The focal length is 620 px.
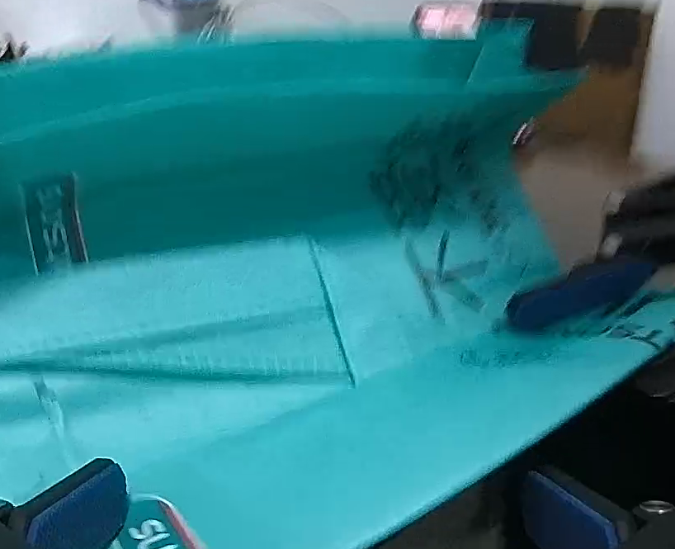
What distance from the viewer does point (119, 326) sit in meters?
0.174

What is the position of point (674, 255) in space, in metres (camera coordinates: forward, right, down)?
(0.219, 0.133, -0.010)

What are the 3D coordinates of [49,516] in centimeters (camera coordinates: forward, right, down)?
(9.7, -5.2, 4.3)

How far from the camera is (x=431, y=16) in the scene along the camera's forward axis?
1.781ft

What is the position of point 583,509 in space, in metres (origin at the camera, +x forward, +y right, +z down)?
(0.100, 0.045, 0.042)

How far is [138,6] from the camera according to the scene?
764 mm

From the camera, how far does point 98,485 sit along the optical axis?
116 mm

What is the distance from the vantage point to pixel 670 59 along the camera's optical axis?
0.981 metres

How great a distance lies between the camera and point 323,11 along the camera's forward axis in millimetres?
940

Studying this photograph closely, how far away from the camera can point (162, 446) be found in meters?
0.158

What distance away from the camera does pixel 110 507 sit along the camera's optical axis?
0.122 meters

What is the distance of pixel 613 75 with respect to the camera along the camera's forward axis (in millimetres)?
972
